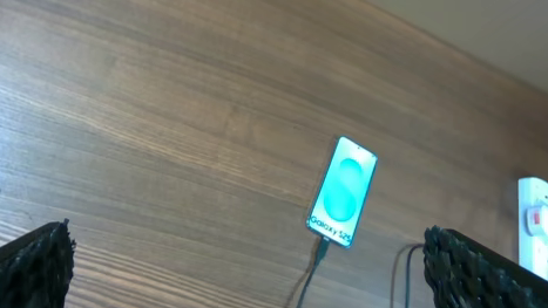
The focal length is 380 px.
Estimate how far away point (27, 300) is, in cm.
8.1
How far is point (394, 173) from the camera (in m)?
0.583
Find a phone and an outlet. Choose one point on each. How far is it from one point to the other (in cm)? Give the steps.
Phone: pixel (332, 220), depth ≈ 51.9 cm
Outlet: pixel (539, 248), depth ≈ 60.3 cm
Offset across the image ≈ 35.7 cm
Depth offset = 60.3 - 51.9 = 8.4 cm
Straight-line distance = sqrt(offset across the image^2 + depth offset^2) = sqrt(35.7^2 + 8.4^2) = 36.7 cm
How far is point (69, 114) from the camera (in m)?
0.450
